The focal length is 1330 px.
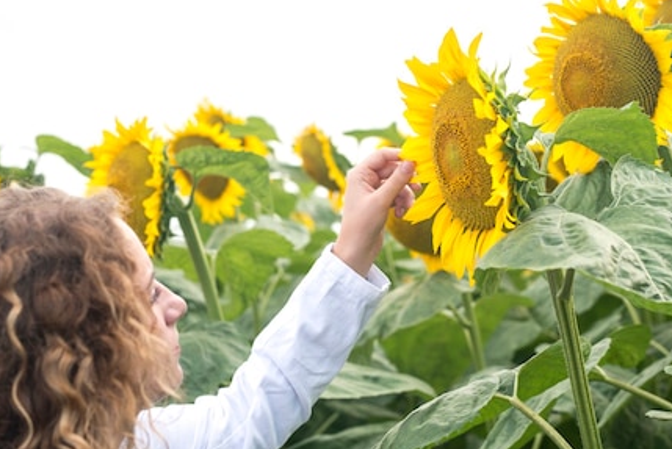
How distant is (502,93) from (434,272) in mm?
1104

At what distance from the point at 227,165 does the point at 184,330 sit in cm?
31

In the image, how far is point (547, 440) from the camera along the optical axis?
8.42ft

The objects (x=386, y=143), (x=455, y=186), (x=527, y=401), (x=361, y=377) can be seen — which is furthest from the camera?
(x=386, y=143)

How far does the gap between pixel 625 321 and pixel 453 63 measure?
1298 mm

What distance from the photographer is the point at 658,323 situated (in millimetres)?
2595

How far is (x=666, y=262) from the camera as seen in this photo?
1.26 meters

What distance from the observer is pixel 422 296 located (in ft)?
7.83

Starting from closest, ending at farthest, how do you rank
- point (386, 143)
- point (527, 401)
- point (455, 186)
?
point (455, 186) → point (527, 401) → point (386, 143)

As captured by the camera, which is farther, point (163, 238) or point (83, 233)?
point (163, 238)

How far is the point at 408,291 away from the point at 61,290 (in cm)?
116

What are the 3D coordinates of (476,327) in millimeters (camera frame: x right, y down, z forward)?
(268, 197, 2520)

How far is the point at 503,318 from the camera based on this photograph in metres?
2.92

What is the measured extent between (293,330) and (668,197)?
53cm

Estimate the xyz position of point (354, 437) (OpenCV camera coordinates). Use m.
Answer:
(0.03, 0.37, 2.32)

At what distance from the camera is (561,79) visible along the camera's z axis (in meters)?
1.68

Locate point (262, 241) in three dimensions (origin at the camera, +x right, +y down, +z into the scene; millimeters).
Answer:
(-131, 31, 2375)

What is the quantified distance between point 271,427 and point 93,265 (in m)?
0.40

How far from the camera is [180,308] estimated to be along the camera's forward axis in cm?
163

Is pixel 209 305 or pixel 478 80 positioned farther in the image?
pixel 209 305

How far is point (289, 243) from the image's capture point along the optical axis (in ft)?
7.83

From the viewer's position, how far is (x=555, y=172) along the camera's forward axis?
2289 mm

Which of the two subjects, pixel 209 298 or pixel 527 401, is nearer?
pixel 527 401
